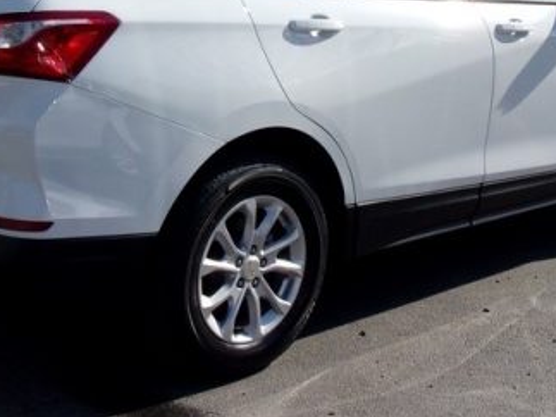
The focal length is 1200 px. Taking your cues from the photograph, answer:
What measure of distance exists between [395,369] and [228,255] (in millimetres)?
836

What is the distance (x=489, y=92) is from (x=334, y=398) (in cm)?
159

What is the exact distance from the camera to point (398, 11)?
4800 millimetres

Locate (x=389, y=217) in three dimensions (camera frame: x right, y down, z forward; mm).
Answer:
(451, 35, 4906)

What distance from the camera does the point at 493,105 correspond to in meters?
5.23

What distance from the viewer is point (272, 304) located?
14.9 ft

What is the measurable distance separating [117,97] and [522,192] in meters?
2.34

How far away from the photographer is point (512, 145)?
212 inches

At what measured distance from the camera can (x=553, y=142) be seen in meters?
5.61

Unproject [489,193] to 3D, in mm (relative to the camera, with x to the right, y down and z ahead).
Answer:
(926, -68, 5329)

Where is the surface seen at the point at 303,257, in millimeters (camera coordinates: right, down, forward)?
(96, 183, 4585)

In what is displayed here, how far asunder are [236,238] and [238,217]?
78mm

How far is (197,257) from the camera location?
4168mm

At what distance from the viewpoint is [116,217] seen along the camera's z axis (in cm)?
391

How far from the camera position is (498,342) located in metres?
4.98

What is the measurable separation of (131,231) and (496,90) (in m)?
2.00

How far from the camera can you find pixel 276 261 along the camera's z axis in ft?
14.7

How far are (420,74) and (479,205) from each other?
2.48ft
